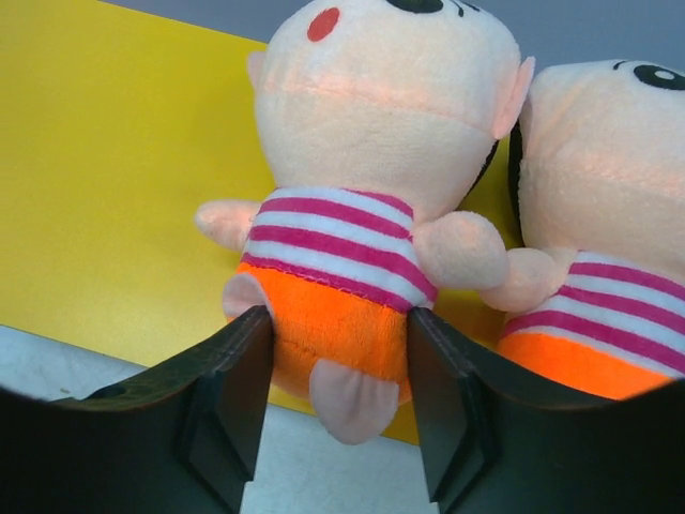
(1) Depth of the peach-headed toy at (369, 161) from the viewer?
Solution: Measured from the camera, the peach-headed toy at (369, 161) is 13.9 cm away.
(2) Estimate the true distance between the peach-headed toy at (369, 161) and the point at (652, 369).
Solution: The distance from the peach-headed toy at (369, 161) to the point at (652, 369) is 11.4 cm.
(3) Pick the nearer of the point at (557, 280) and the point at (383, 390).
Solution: Measured from the camera, the closer of the point at (557, 280) and the point at (383, 390) is the point at (383, 390).
